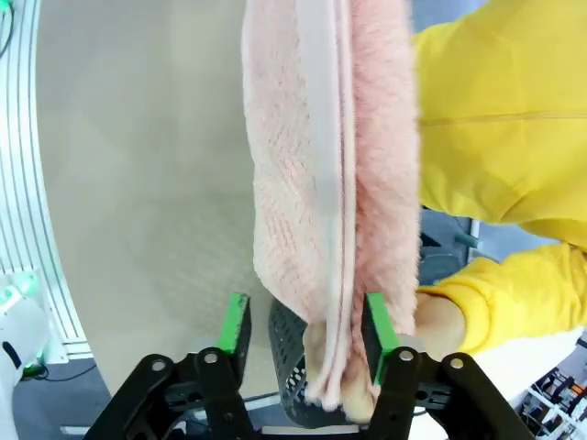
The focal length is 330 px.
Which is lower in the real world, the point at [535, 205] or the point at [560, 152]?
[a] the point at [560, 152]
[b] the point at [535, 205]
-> [b]
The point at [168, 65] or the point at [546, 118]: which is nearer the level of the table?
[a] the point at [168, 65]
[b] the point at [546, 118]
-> [a]
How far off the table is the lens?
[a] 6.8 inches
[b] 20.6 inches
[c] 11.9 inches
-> [b]
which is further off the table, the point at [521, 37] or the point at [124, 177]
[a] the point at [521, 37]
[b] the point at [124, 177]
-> [a]
